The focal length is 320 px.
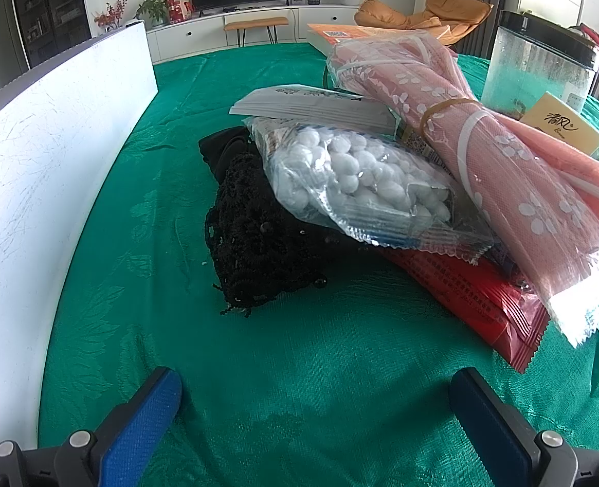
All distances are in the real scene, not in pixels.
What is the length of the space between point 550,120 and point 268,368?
0.20 m

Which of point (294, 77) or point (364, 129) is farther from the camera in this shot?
point (294, 77)

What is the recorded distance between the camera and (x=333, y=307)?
12.6 centimetres

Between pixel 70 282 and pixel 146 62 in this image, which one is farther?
pixel 146 62

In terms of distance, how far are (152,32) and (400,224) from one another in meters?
2.85

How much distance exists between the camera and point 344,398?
10.1 cm

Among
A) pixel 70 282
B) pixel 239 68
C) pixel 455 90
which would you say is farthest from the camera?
pixel 239 68

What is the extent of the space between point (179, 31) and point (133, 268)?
8.899 feet

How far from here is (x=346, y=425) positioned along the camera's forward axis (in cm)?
9.4

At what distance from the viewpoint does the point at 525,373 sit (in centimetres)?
9.9

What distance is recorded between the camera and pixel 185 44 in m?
2.11

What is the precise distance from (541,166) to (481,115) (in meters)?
0.03

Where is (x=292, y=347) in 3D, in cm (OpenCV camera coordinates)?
(-0.3, 3.9, 11.5)

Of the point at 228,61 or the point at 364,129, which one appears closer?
the point at 364,129

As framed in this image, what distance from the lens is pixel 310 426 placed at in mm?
95

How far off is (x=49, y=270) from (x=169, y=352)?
8.6cm

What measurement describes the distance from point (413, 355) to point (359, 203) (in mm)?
66

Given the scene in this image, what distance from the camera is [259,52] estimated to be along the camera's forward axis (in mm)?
409

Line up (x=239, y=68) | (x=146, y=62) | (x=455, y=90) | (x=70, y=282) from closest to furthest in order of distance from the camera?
(x=455, y=90) < (x=70, y=282) < (x=146, y=62) < (x=239, y=68)

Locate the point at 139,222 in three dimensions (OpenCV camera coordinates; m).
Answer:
(-0.093, -0.014, 0.168)

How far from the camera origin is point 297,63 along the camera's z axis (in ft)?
1.17

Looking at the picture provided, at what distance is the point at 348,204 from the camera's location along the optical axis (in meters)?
0.08

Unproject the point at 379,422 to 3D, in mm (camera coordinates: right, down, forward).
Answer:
(27, 61, 94)
